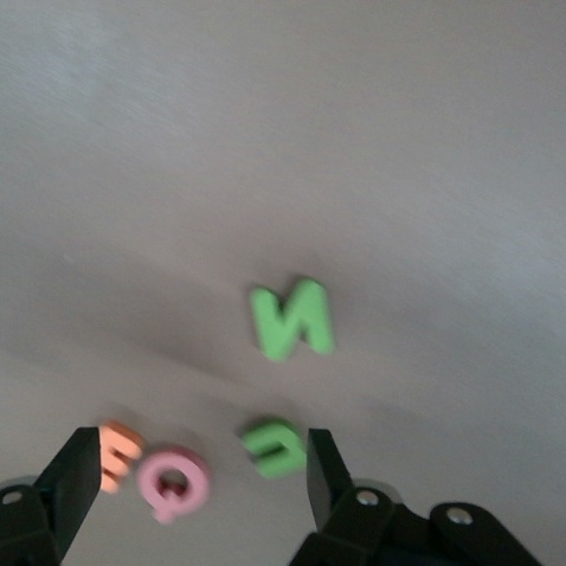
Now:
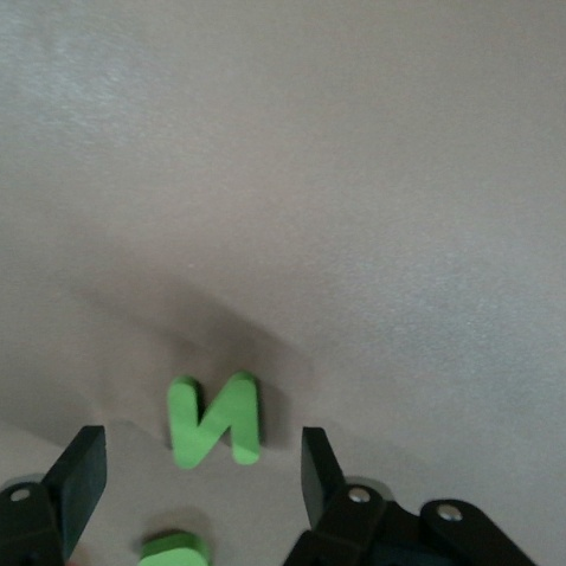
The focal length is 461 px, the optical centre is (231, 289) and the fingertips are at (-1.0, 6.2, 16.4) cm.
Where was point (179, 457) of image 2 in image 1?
[268, 350]
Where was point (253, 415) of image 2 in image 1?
[326, 316]
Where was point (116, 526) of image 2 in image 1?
[220, 414]
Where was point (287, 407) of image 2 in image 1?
[353, 308]
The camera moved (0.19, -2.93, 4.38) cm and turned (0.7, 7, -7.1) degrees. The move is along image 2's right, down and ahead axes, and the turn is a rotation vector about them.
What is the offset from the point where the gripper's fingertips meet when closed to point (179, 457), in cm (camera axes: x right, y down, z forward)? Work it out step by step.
In image 1: (268, 350)
Lens distortion: small
With the camera's turn undone = (268, 350) rotated by (-0.7, -7, 7.1) degrees = (204, 356)
Shift in y = 356 - 457 = -101 px
Pixels from centre = 356 - 289 = 67 px
Depth = (focal length * move down - pixels from centre * move ahead) / shift = (461 * (-2.93) - 67 * 4.38) / (-101) = (-1350.73 - 293.46) / (-101) = -1644.19 / (-101) = 16.3 cm
Right of the camera = (x - centre x) * depth / focal length = (179 - 231) * 16.3 / 461 = -1.8 cm
Down from the camera = (y - centre y) * depth / focal length = (457 - 289) * 16.3 / 461 = 5.9 cm
Offset = (right, down, depth) - fingertips = (-1.8, 5.9, 16.3) - (-1.0, 6.2, 16.4) = (-0.8, -0.3, -0.1) cm
Would closing now pinch that exact spot? yes
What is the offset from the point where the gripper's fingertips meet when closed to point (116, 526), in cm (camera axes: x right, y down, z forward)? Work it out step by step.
In image 1: (220, 414)
Lens distortion: small
With the camera's turn undone = (220, 414) rotated by (-0.7, -7, 7.1) degrees = (147, 416)
Shift in y = 416 - 526 = -110 px
Pixels from centre = 416 - 289 = 127 px
Depth = (focal length * move down - pixels from centre * move ahead) / shift = (461 * (-2.93) - 127 * 4.38) / (-110) = (-1350.73 - 556.26) / (-110) = -1906.99 / (-110) = 17.3 cm
Right of the camera ≈ -4.4 cm
Down from the camera ≈ 9.0 cm
Offset = (right, down, depth) - fingertips = (-4.4, 9.0, 17.3) - (-1.0, 6.2, 16.4) = (-3.4, 2.8, 0.9) cm
Would closing now pinch that exact spot? no
